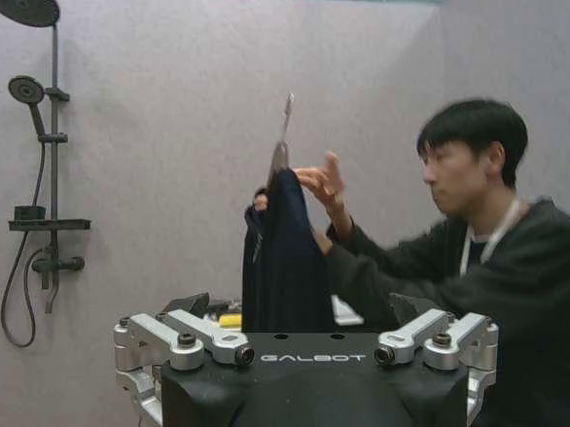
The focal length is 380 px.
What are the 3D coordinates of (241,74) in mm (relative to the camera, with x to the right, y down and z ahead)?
(-204, -654, 1782)

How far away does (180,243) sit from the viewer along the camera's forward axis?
66.68 inches

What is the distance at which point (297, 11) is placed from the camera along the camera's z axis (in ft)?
6.043

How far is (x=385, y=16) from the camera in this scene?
1914 mm

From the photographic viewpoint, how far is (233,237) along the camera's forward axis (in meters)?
1.732

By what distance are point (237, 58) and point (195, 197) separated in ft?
2.253

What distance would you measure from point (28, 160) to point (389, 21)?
1.817 metres

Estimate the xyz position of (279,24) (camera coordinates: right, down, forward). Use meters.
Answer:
(-0.026, -0.910, 1.825)

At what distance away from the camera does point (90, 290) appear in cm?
162.2

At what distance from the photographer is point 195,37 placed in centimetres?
175.8

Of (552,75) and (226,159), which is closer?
(552,75)

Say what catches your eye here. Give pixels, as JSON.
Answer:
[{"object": "garment", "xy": [284, 263]}]

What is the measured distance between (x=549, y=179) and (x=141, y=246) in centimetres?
162.0

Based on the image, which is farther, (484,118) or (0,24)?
(0,24)

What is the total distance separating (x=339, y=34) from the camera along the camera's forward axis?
73.65 inches

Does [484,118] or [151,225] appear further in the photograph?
[151,225]

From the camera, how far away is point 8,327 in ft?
5.121

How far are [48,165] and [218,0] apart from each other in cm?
107.3
